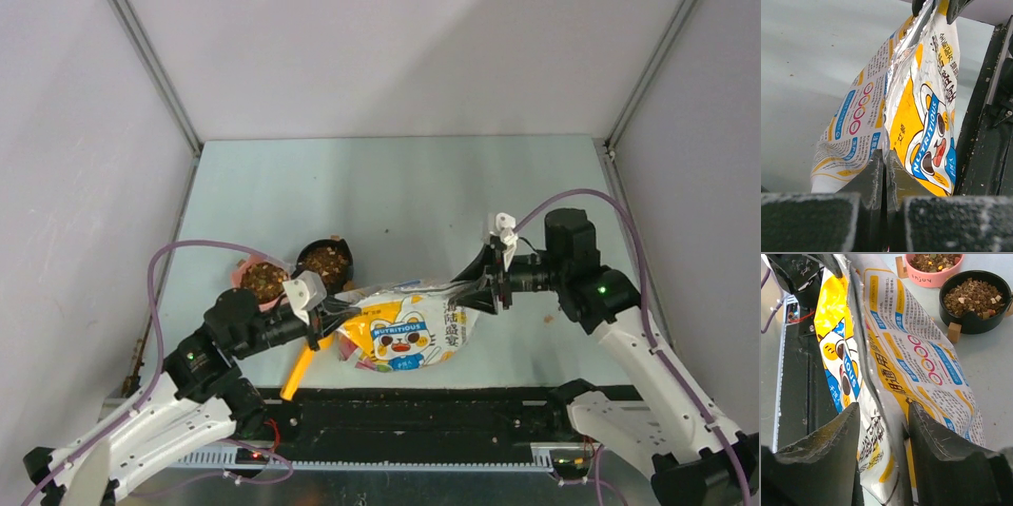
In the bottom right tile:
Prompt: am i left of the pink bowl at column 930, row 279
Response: Yes

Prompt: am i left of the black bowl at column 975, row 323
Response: Yes

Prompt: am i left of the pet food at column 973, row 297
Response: Yes

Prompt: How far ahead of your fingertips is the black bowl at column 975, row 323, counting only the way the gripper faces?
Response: Roughly 25.2 cm.

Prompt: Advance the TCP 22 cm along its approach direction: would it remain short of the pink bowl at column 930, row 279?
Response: Yes

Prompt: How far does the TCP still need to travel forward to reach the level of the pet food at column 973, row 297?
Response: Roughly 30.3 cm.

